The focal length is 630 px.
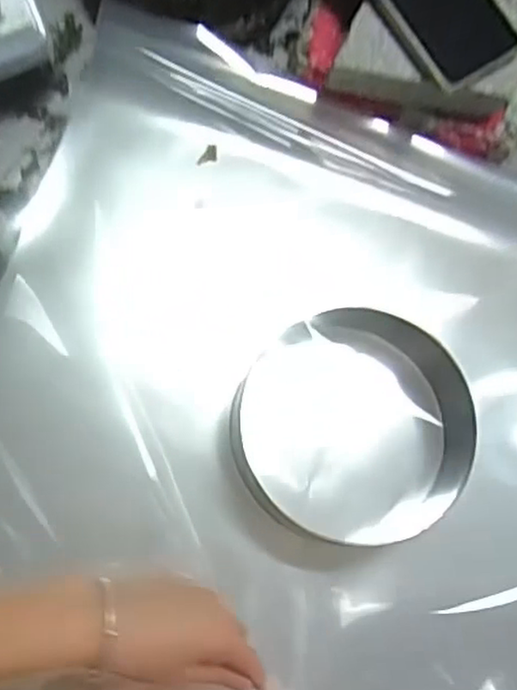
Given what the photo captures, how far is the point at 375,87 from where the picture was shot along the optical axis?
567 mm

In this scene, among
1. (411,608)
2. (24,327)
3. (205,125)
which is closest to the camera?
(24,327)

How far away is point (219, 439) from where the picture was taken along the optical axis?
0.536m

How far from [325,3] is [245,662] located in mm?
530

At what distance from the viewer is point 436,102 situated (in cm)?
57.2

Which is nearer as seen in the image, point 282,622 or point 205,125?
point 282,622

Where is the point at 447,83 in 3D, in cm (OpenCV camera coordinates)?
(13.6, -18.9, 55.2)

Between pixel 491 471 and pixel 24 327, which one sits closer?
pixel 24 327

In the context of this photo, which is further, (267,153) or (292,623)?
(267,153)

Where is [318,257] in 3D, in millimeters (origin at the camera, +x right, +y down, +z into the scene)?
(49, -72, 609)

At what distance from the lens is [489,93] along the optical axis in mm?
568

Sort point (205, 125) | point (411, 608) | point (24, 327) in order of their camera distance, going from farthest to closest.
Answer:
point (205, 125)
point (411, 608)
point (24, 327)

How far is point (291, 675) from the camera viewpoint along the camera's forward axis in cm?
49.7

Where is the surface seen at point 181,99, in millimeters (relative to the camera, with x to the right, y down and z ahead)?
(-72, -209, 602)

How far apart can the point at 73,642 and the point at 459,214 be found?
49.9 centimetres

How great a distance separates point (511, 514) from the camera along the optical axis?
22.50 inches

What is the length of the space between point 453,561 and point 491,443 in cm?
10.9

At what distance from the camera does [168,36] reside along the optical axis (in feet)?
1.944

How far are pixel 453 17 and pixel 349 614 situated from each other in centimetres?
48.0

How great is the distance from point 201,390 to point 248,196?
18.2cm

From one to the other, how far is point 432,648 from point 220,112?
0.505 metres

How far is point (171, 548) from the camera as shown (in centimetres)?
49.2

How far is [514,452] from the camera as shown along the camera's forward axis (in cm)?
58.3
